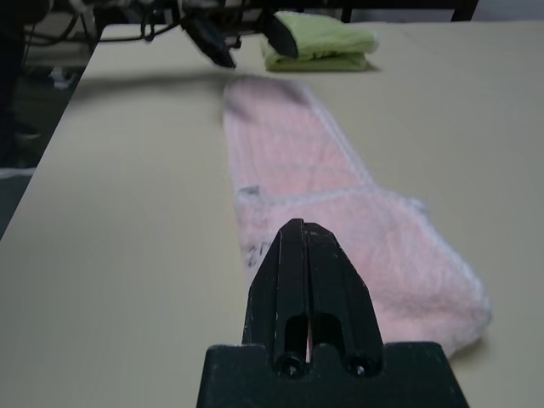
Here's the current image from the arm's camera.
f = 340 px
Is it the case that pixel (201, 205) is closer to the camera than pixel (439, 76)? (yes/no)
yes

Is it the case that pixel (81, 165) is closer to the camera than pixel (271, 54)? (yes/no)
yes

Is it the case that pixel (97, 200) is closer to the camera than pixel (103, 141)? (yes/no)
yes

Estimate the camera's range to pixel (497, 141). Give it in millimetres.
about 384 mm

